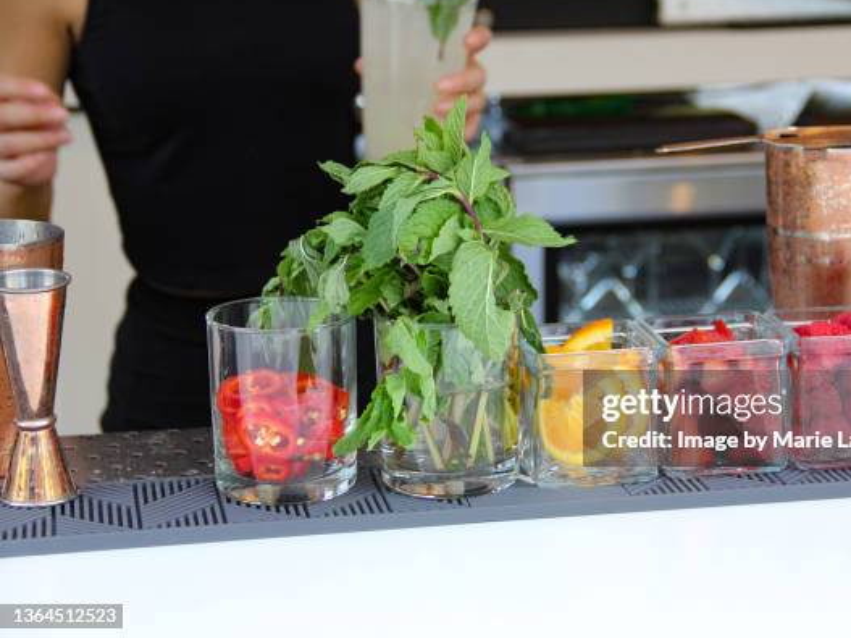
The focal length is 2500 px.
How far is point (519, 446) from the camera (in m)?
1.398
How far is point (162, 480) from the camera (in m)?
1.413
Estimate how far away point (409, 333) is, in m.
1.332
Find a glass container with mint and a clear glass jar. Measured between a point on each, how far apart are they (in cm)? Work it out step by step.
Glass container with mint: pixel (430, 306), depth ~ 136.3 cm
Clear glass jar: pixel (281, 401), depth ~ 134.2 cm
Gap in the image plane ~ 9.4 cm
Depth gap = 136.3 - 134.2 = 2.1 cm
Straight-line distance = sqrt(gap in the image plane**2 + depth gap**2) = sqrt(9.4**2 + 2.1**2) = 9.6 cm
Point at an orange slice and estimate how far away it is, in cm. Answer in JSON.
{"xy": [562, 428], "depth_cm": 138.7}
